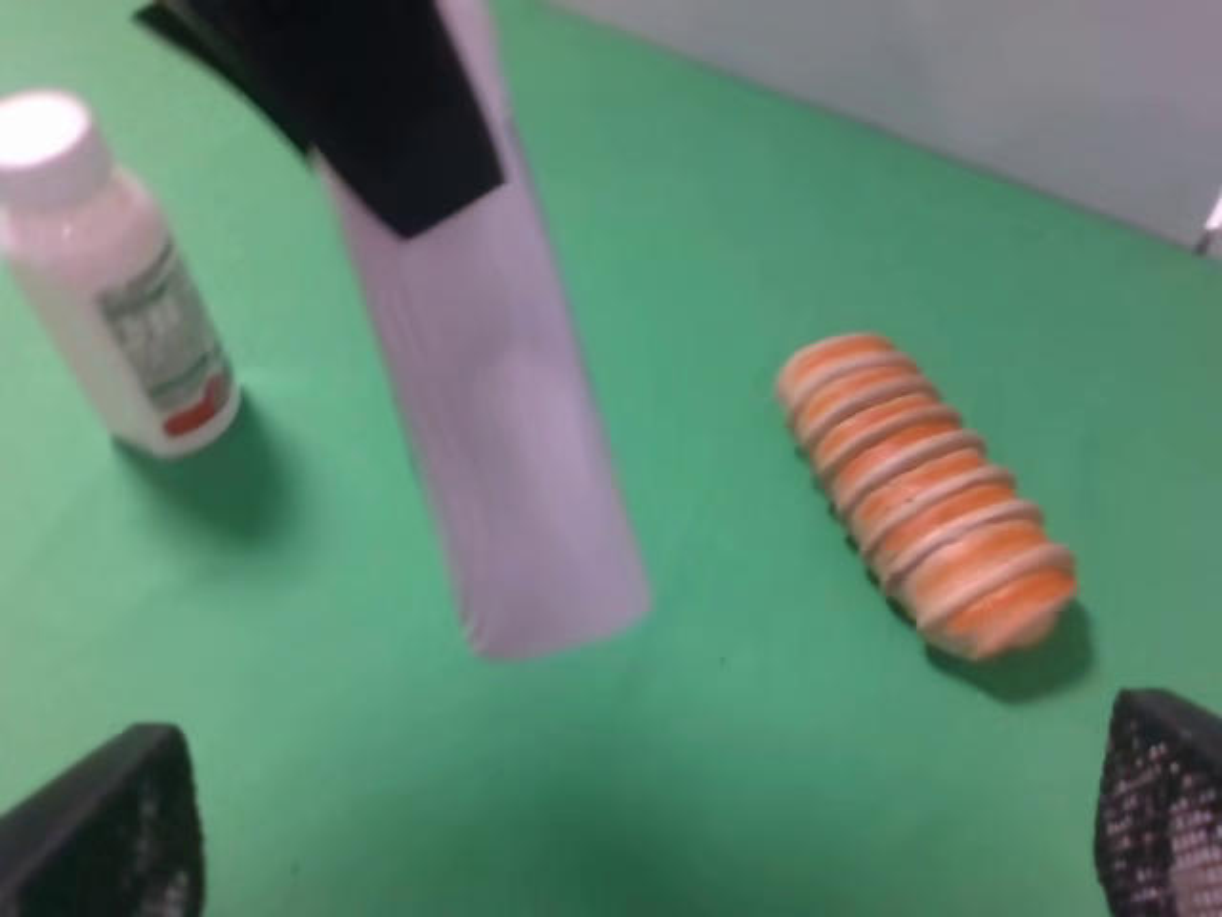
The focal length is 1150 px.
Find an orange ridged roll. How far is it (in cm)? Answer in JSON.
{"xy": [944, 530], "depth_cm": 40.0}
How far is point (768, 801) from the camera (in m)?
0.39
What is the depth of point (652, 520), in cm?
45.4
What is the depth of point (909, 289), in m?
0.53
